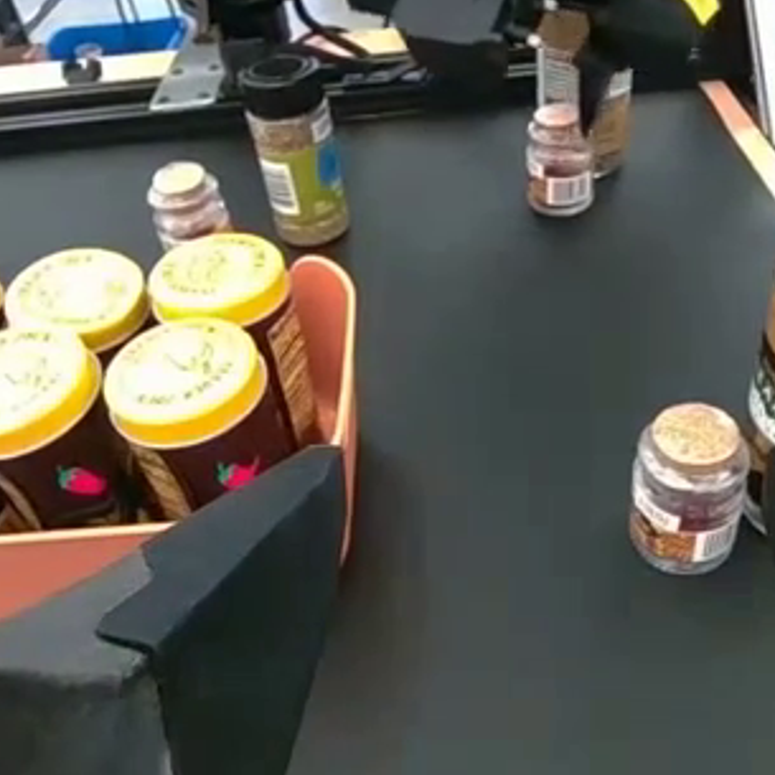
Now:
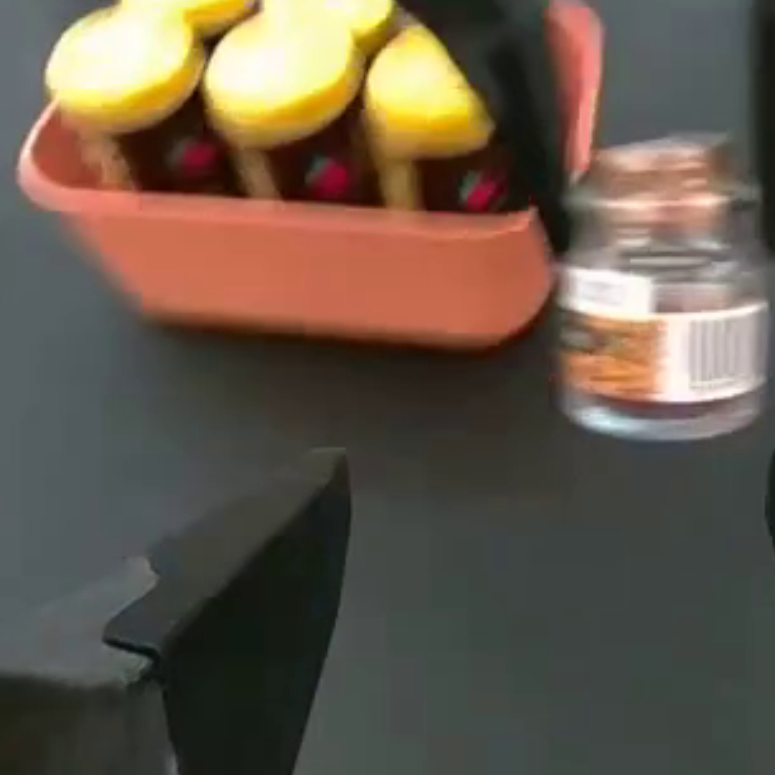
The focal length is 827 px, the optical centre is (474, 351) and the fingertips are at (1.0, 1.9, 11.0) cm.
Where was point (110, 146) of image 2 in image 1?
out of view
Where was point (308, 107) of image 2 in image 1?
[51, 413]
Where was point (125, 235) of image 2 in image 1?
out of view
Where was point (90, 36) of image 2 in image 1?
out of view
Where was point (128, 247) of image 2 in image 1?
out of view
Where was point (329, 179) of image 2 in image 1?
[82, 482]
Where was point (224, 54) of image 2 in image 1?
out of view
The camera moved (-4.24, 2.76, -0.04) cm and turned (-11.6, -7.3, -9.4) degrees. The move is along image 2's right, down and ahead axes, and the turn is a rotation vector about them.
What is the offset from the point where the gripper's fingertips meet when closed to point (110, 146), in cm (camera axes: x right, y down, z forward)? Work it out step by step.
In image 1: out of view, so can't triangulate
Depth by eye: about 28.6 cm
Right of the camera: about -12.7 cm
Down from the camera: about -7.2 cm
Offset = (right, down, depth) - fingertips = (-12.7, -7.2, 28.6) - (1.0, 1.9, 11.0) = (-13.7, -9.1, 17.6) cm
If I closed now, would that point be between the fingertips? no
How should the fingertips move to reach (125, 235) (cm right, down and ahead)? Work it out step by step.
In image 1: out of view, so can't triangulate
Depth by eye: about 29.6 cm
Right of the camera = (x - centre x) * depth / focal length = (125 - 474) * 29.6 / 827 = -12.5 cm
Down from the camera = (y - centre y) * depth / focal length = (235 - 351) * 29.6 / 827 = -4.2 cm
Offset = (right, down, depth) - fingertips = (-12.5, -4.2, 29.6) - (1.0, 1.9, 11.0) = (-13.5, -6.1, 18.6) cm
If I closed now, would that point be between the fingertips? no
